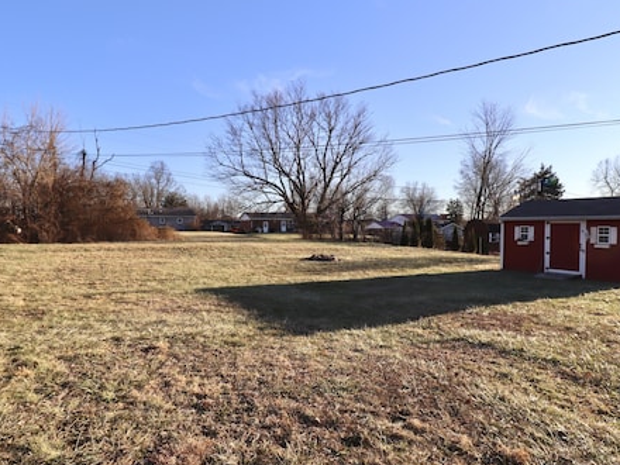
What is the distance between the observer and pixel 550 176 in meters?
45.9

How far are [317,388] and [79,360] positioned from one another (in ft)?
8.30

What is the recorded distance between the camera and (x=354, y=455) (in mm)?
2552

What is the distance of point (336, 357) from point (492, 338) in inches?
90.2

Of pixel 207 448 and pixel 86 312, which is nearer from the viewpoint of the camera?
pixel 207 448

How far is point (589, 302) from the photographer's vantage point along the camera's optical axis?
8.49 meters

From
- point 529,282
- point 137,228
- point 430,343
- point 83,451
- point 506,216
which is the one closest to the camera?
point 83,451

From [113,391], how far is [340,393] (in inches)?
76.3

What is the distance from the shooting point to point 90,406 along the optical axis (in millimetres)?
3157

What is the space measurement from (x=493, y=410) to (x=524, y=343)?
2393 mm

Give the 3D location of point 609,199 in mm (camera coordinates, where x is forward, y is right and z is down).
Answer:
(13328, 9647, -1042)

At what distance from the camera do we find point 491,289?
10171 mm

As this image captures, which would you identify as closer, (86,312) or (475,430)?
(475,430)

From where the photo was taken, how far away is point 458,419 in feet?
10.1

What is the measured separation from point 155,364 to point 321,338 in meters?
2.11

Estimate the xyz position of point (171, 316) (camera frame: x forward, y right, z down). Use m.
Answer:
(6.42, -2.18, 1.33)

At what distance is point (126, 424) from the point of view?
9.43 ft

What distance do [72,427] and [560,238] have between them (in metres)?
14.1

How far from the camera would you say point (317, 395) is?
3478 mm

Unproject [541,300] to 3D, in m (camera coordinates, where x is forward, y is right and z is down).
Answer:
(8.65, 4.89, 1.46)

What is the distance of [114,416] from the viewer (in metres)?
3.01

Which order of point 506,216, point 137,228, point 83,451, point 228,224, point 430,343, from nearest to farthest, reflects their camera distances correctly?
point 83,451, point 430,343, point 506,216, point 137,228, point 228,224
